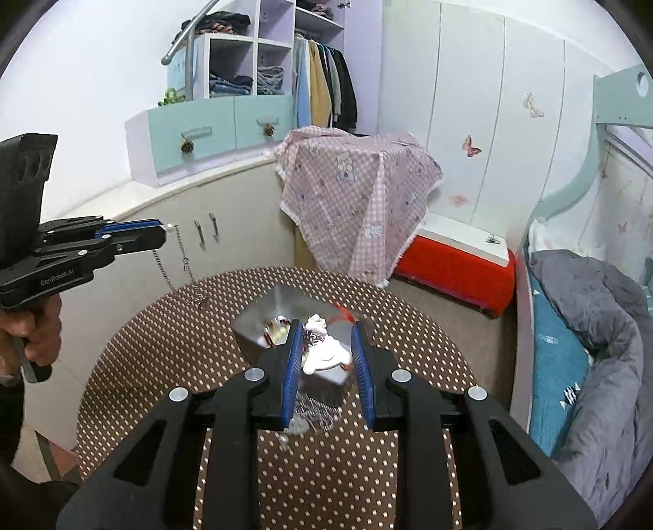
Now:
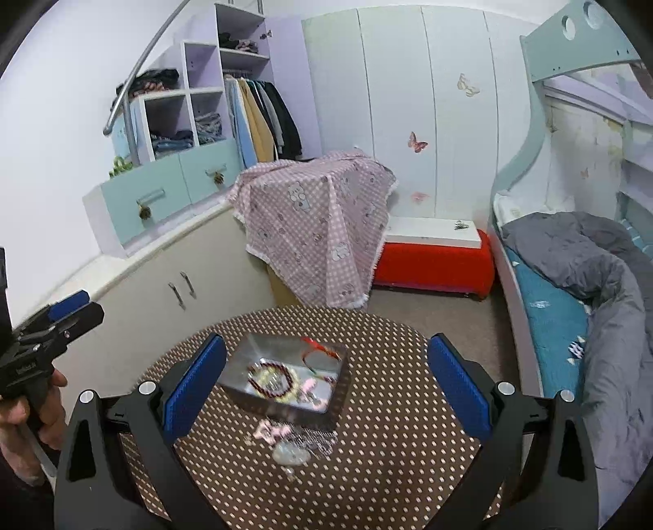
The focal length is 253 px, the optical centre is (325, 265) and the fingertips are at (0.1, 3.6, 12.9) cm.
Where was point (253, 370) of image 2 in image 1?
[270, 325]
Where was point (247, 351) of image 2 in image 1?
[269, 303]
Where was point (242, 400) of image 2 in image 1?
[251, 353]
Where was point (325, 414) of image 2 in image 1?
[340, 386]
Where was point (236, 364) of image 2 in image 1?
[254, 314]
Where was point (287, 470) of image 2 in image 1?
[281, 438]
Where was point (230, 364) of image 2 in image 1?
[247, 313]
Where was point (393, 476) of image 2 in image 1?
[387, 467]
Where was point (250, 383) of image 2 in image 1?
[264, 337]
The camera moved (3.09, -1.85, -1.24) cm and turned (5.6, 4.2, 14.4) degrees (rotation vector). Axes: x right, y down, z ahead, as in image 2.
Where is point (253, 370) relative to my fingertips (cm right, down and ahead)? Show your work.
Same point in image 1: (270, 325)
Lens distortion: too large to triangulate
Depth by eye ≈ 33.5 cm
Right of the camera ≈ -10.5 cm
Down from the camera ≈ 15.3 cm
From the fingertips = (right, down, depth) - fingertips = (-10.5, 15.3, 33.5) - (0.1, 3.6, 12.9) = (-10.6, 11.7, 20.6) cm
Between the fingers? no
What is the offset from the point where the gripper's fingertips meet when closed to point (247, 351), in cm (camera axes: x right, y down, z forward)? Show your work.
Same point in image 1: (269, 303)
Lens distortion: too large to triangulate
Depth by eye ≈ 32.6 cm
Right of the camera ≈ -10.9 cm
Down from the camera ≈ 11.9 cm
From the fingertips = (right, down, depth) - fingertips = (-10.9, 11.9, 32.6) - (0.1, 3.6, 12.9) = (-11.0, 8.3, 19.7) cm
Between the fingers? no
